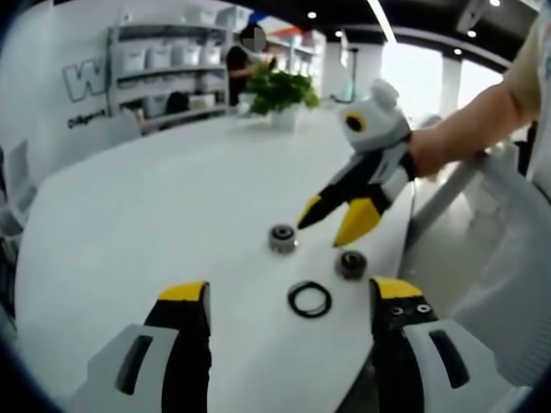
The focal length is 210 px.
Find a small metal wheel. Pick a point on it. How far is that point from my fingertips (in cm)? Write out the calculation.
Where the fingertips would meet: pixel (291, 283), depth ≈ 11.6 cm
Small metal wheel: pixel (282, 235), depth ≈ 27.4 cm
Forward = object depth - fingertip depth = 27.4 - 11.6 = 15.8 cm
Right of the fingertips ≈ -0.8 cm
Down from the fingertips ≈ 0.6 cm
Distance = sqrt(forward^2 + right^2 + down^2) = sqrt(15.8^2 + (-0.8)^2 + 0.6^2) = 15.8 cm
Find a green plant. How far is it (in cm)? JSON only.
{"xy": [280, 90], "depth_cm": 81.8}
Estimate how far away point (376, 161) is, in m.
0.232
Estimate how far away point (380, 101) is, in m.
0.200
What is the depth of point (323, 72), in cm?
445.0
